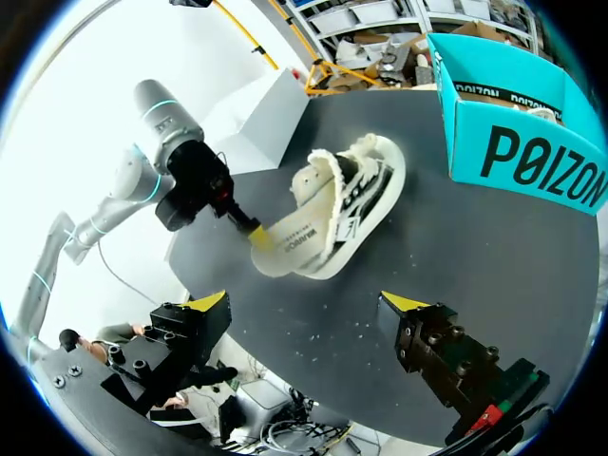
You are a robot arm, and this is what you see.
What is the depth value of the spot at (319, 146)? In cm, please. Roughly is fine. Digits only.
44
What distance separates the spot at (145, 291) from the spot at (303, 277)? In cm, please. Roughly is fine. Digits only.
167
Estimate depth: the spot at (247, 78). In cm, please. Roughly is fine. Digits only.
156
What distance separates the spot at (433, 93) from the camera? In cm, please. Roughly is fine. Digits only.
33
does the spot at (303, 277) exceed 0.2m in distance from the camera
yes
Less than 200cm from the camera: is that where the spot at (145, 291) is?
yes
